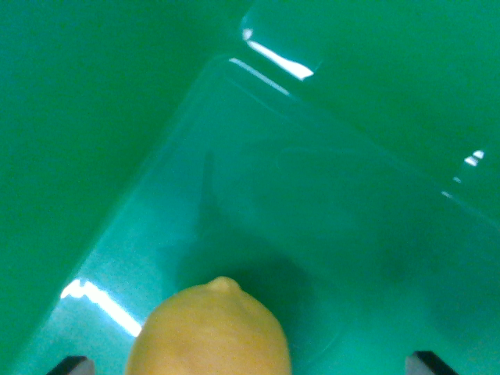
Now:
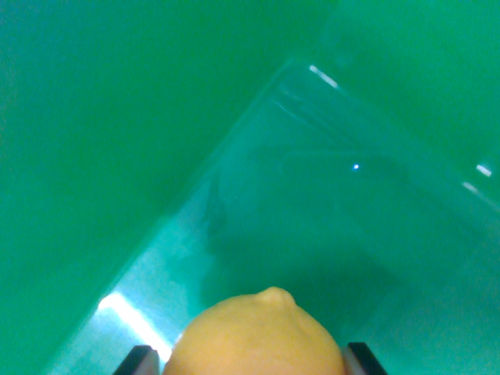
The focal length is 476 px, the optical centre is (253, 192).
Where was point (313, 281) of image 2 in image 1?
[261, 266]
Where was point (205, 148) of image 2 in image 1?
[144, 143]
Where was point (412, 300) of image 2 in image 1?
[357, 277]
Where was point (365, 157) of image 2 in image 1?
[301, 141]
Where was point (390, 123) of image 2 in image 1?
[322, 106]
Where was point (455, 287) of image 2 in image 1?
[397, 261]
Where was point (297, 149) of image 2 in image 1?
[235, 138]
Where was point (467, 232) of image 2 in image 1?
[405, 207]
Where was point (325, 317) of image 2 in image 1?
[275, 300]
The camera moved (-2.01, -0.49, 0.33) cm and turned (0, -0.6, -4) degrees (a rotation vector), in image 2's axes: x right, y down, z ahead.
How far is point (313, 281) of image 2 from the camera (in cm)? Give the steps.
Match in image 1: (261, 266)
Lens distortion: small
Without the rotation = (261, 266) rotated by (0, 0.6, 4) degrees = (261, 267)
Parallax in x = 261 - 313 = -52 px
Pixels from centre = 261 - 253 = 8 px
Depth = (focal length * move right - pixels from centre * move ahead) / parallax = (476 * (-2.01) - 8 * 0.33) / (-52) = (-956.76 - 2.64) / (-52) = -959.4 / (-52) = 18.4 cm
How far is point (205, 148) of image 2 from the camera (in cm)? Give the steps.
Match in image 1: (144, 143)
Lens distortion: small
Without the rotation = (144, 143) rotated by (0, 0.6, 4) degrees = (153, 136)
Parallax in x = 153 - 205 = -52 px
Pixels from centre = 153 - 253 = -100 px
Depth = (focal length * move right - pixels from centre * move ahead) / parallax = (476 * (-2.01) - (-100) * 0.33) / (-52) = (-956.76 - (-33)) / (-52) = -923.76 / (-52) = 17.8 cm
